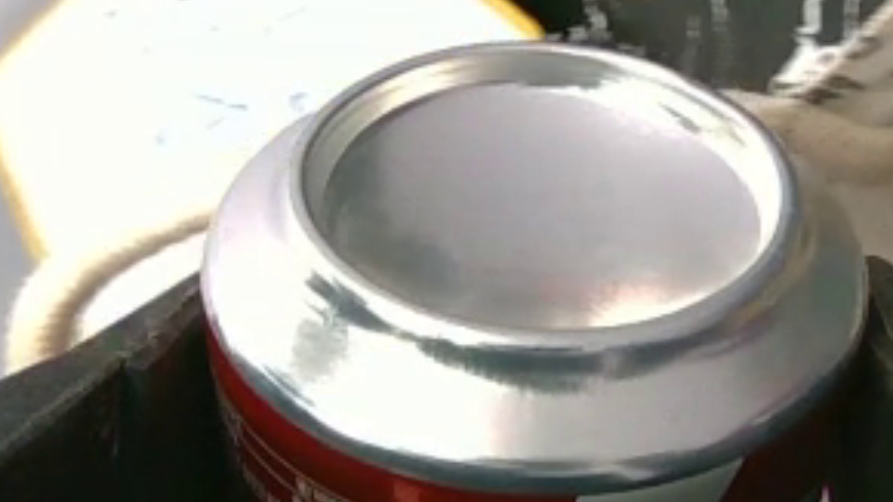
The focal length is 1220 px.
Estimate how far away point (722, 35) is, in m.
0.41
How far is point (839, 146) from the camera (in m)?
0.19
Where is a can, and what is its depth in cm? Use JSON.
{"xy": [518, 469], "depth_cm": 9.5}
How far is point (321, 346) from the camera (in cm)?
10.1
